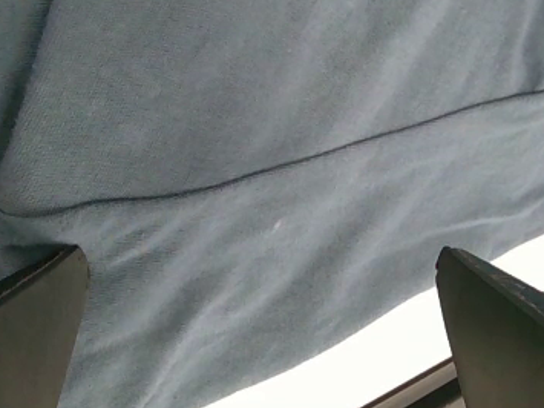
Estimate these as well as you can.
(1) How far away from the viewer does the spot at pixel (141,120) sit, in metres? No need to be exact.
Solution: Roughly 0.14 m
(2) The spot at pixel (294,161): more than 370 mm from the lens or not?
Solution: No
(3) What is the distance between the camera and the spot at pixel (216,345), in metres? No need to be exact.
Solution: Roughly 0.19 m
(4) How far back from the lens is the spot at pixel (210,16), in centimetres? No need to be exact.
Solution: Roughly 13 cm
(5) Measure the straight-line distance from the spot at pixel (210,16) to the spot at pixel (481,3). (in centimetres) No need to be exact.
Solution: Roughly 9 cm
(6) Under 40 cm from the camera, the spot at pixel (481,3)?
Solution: Yes
